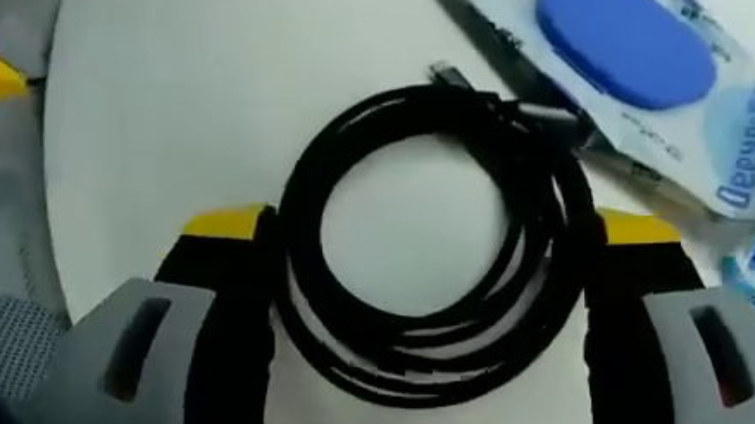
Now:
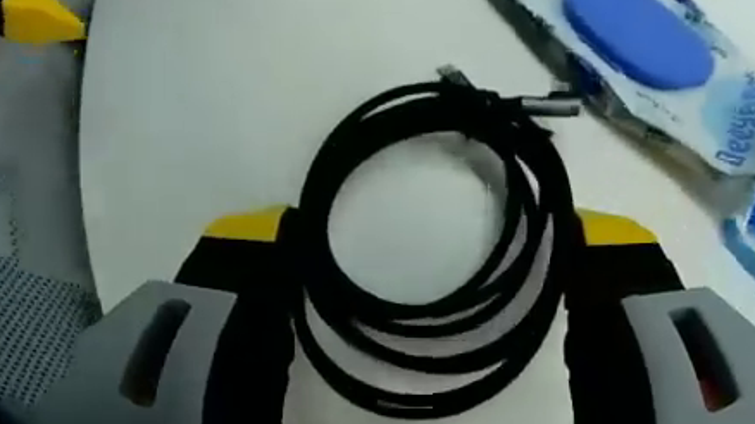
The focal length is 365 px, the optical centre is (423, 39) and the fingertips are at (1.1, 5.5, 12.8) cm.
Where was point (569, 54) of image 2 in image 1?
[541, 74]
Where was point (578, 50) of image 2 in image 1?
[551, 70]
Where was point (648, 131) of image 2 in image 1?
[635, 167]
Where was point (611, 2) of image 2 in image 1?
[593, 2]
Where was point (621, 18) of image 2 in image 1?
[605, 21]
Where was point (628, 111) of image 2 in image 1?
[610, 145]
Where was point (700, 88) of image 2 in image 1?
[699, 103]
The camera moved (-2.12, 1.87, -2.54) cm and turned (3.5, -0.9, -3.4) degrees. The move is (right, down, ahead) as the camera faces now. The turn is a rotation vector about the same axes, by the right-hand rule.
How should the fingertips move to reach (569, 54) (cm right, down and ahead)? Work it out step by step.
Match in image 1: (541, 74)
Lens distortion: small
With the camera's turn undone = (541, 74) rotated by (-3.5, 0.9, 3.4) degrees = (545, 104)
Shift in y = 104 − 54 = 50 px
Pixels from centre = 104 − 39 = 65 px
Depth = (focal length × move down − pixels from centre × move ahead) / shift = (365 × 1.87 − 65 × (-2.54)) / 50 = (682.55 − (-165.1)) / 50 = 847.65 / 50 = 17.0 cm
Right of the camera ≈ 7.2 cm
Down from the camera ≈ 0.7 cm
Offset = (right, down, depth) − fingertips = (7.2, 0.7, 17.0) − (1.1, 5.5, 12.8) = (6.1, -4.8, 4.2) cm
Would closing now pinch that exact spot? no
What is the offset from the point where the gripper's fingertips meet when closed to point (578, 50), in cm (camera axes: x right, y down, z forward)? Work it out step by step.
Match in image 1: (551, 70)
Lens distortion: small
With the camera's turn undone = (551, 70) rotated by (-3.5, 0.9, 3.4) degrees = (556, 101)
Shift in y = 101 − 50 = 51 px
Pixels from centre = 101 − 39 = 62 px
Depth = (focal length × move down − pixels from centre × move ahead) / shift = (365 × 1.87 − 62 × (-2.54)) / 51 = (682.55 − (-157.48)) / 51 = 840.03 / 51 = 16.5 cm
Right of the camera ≈ 7.5 cm
Down from the camera ≈ 0.6 cm
Offset = (right, down, depth) − fingertips = (7.5, 0.6, 16.5) − (1.1, 5.5, 12.8) = (6.4, -4.9, 3.7) cm
Would closing now pinch that exact spot? no
